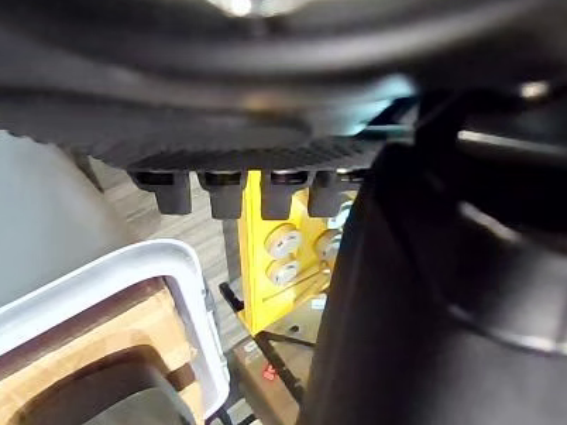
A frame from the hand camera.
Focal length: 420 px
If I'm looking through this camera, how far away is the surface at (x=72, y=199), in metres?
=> Around 0.388 metres.
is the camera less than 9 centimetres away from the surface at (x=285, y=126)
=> yes
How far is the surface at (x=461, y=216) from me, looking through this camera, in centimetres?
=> About 4.6 centimetres from the camera.
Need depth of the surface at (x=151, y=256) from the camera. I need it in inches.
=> It's roughly 13.7 inches from the lens.
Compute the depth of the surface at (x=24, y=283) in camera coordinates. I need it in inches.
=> The depth is 12.5 inches.
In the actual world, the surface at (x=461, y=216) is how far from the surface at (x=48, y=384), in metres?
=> I'd say 0.393 metres.
